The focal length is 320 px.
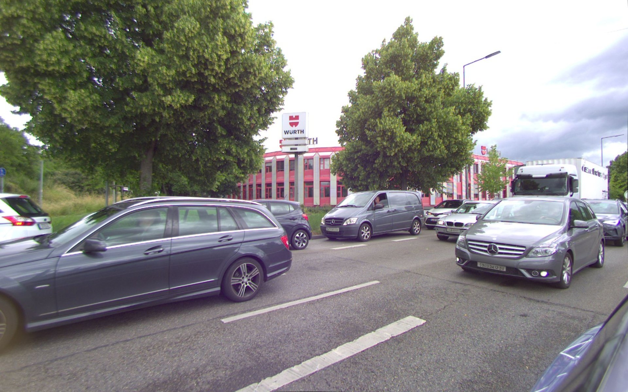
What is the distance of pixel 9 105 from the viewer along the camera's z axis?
1099 cm

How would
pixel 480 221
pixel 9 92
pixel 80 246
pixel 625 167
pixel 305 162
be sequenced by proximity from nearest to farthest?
pixel 80 246
pixel 480 221
pixel 9 92
pixel 305 162
pixel 625 167

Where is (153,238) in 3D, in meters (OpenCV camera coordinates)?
(-1.91, 0.55, 3.96)

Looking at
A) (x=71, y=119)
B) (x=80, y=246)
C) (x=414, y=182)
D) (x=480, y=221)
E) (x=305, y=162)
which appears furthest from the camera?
(x=305, y=162)

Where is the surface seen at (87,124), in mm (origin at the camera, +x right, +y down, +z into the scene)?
(-6618, -1951, 9681)

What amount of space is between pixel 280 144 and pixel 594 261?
74.7 ft

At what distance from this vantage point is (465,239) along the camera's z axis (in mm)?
6498

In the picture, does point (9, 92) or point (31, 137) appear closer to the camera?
point (31, 137)

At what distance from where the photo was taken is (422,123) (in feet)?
55.5

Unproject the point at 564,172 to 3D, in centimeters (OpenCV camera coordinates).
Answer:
(1246, -95, 1591)

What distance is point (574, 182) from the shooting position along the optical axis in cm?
1641

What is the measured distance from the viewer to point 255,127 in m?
11.8

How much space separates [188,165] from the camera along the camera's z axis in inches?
504

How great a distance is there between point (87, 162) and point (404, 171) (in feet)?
54.3

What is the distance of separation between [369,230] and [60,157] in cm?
1080

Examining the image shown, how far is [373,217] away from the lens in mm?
11799

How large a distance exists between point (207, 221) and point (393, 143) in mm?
12349

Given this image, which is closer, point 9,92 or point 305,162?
point 9,92

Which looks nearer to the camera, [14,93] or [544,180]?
[14,93]

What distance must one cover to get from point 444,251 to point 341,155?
11.1m

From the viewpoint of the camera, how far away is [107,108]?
10339mm

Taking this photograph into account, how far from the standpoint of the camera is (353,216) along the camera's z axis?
1133 cm

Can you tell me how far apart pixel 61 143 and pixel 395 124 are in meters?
13.7
